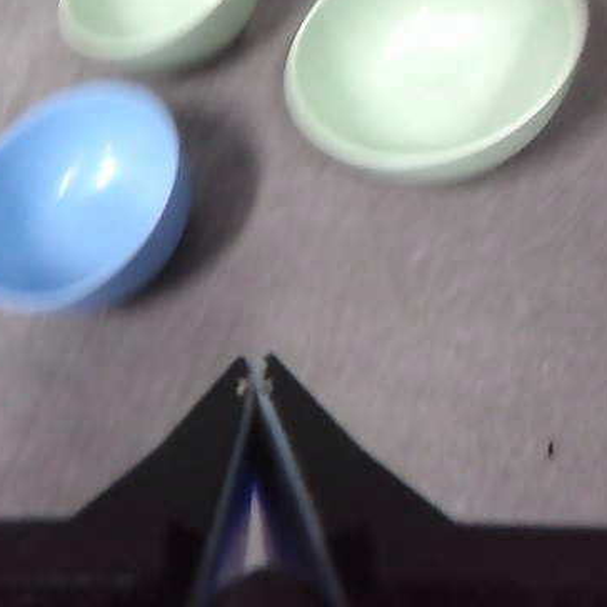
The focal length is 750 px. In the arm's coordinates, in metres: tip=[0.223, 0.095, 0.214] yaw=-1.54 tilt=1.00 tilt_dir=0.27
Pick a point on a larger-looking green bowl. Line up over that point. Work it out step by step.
Larger-looking green bowl: pixel (437, 50)
Where the gripper would land: (436, 575)
Offset right in the picture ≈ 0.038 m
Offset up in the picture ≈ 0.255 m
Picture right, in the arm's axes = (cos(yaw), sin(yaw)) = (cos(-1.54), sin(-1.54)) = (0.031, -1.000)
Picture up, in the arm's axes = (-sin(yaw), cos(yaw)) = (1.000, 0.031)
Move = offset right × picture right + offset up × picture up = 0.038 × (0.031, -1.000) + 0.255 × (1.000, 0.031) = (0.256, -0.030) m
New position = tip + move = (0.223, 0.095) + (0.256, -0.030) = (0.479, 0.065) m
Length of the move = √(0.256² + (-0.030)²) = 0.258 m
Already lined up (within 0.02 m)? 0.258 ≥ 0.02, so no
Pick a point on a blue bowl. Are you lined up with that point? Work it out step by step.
Blue bowl: pixel (69, 195)
Where the gripper would land: (436, 575)
Offset right in the picture ≈ -0.192 m
Offset up in the picture ≈ 0.221 m
Picture right, in the arm's axes = (cos(yaw), sin(yaw)) = (cos(-1.54), sin(-1.54)) = (0.031, -1.000)
Picture up, in the arm's axes = (-sin(yaw), cos(yaw)) = (1.000, 0.031)
Move = offset right × picture right + offset up × picture up = -0.192 × (0.031, -1.000) + 0.221 × (1.000, 0.031) = (0.215, 0.199) m
New position = tip + move = (0.223, 0.095) + (0.215, 0.199) = (0.438, 0.294) m
Length of the move = √(0.215² + 0.199²) = 0.293 m
Lined up (within 0.02 m)? 0.293 ≥ 0.02, so no
